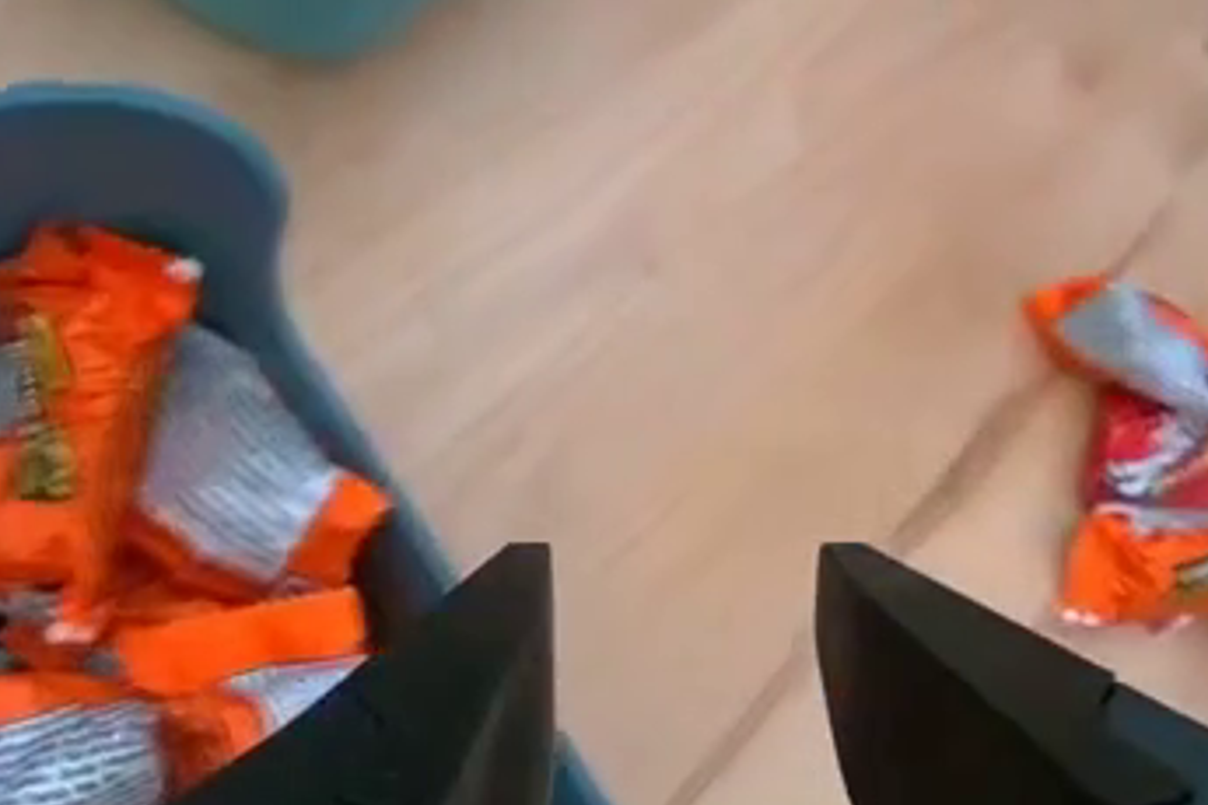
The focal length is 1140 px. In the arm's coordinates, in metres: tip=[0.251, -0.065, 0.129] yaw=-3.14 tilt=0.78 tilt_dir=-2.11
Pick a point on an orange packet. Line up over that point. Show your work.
Orange packet: pixel (19, 526)
Spot straight below the gripper: (313, 678)
Offset right in the image ≈ -0.059 m
Offset up in the image ≈ 0.019 m
Image right, in the arm's axes = (cos(yaw), sin(yaw)) = (cos(-3.14), sin(-3.14)) = (-1.000, -0.002)
Image up, in the arm's axes = (-sin(yaw), cos(yaw)) = (0.002, -1.000)
Move = offset right × image right + offset up × image up = -0.059 × (-1.000, -0.002) + 0.019 × (0.002, -1.000) = (0.059, -0.019) m
Goal = tip + move = (0.251, -0.065) + (0.059, -0.019) = (0.310, -0.084) m
Distance to move = √(0.059² + (-0.019)²) = 0.062 m
Already lined up (within 0.02 m)? 0.062 ≥ 0.02, so no
